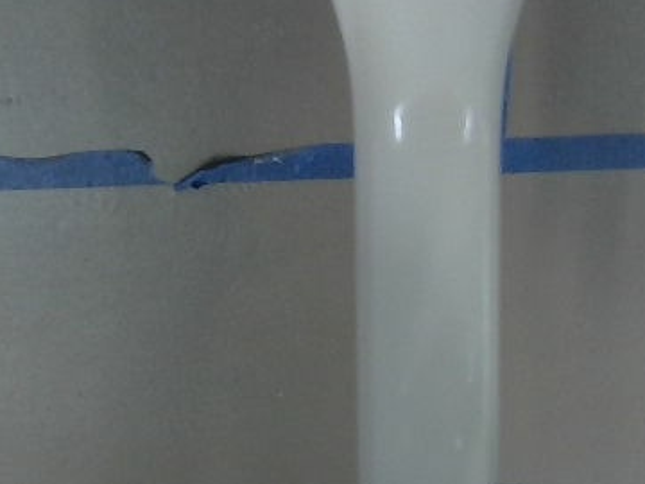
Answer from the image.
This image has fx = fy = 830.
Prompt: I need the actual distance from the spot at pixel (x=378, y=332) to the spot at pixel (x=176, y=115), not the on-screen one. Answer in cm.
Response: about 9.0 cm

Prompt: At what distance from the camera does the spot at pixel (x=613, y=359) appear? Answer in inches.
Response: about 9.6 in

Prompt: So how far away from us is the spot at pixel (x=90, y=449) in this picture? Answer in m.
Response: about 0.260 m

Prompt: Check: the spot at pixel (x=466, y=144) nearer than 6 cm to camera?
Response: no

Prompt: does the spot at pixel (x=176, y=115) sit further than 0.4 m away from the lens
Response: no

